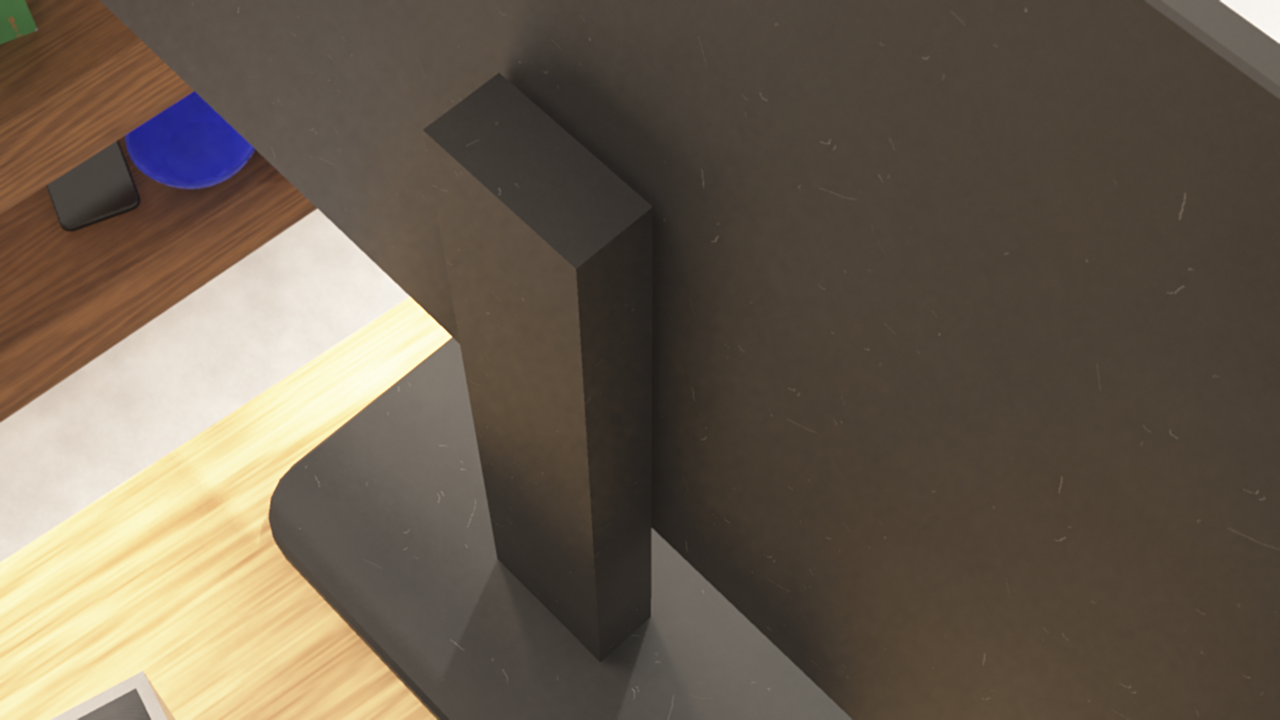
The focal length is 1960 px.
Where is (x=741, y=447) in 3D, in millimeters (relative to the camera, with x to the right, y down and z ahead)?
(27, 24, 531)

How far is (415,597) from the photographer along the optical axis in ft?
2.327

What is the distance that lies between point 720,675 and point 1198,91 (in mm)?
435

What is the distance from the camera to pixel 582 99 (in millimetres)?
463

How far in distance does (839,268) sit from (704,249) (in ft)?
0.181

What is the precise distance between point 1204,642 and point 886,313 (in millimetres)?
94

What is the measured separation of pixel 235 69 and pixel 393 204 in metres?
0.085

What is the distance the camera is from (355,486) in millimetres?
731

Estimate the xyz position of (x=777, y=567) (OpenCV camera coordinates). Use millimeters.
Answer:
(40, 60, 572)

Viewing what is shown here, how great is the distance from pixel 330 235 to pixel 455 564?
1138mm

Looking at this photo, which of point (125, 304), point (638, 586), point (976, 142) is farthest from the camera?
point (125, 304)

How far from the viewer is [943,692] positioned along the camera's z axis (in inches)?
21.01

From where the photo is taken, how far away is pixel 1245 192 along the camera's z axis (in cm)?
29.8

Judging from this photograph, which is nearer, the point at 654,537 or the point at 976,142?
the point at 976,142

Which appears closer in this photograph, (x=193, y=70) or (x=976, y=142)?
(x=976, y=142)

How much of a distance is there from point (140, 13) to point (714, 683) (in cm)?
31.8

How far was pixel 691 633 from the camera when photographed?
2.304ft

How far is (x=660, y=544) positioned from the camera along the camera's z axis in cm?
71.9

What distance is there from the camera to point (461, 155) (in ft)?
1.560

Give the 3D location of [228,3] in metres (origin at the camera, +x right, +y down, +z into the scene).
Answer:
(-0.131, -0.114, 0.625)

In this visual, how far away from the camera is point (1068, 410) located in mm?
382

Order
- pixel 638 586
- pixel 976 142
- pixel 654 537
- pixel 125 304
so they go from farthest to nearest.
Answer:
pixel 125 304
pixel 654 537
pixel 638 586
pixel 976 142

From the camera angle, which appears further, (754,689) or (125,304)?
(125,304)
